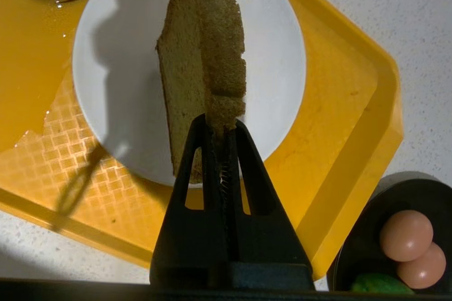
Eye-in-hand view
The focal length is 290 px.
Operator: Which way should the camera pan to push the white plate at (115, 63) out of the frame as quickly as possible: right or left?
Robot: right
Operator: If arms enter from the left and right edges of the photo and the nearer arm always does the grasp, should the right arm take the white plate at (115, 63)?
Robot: no
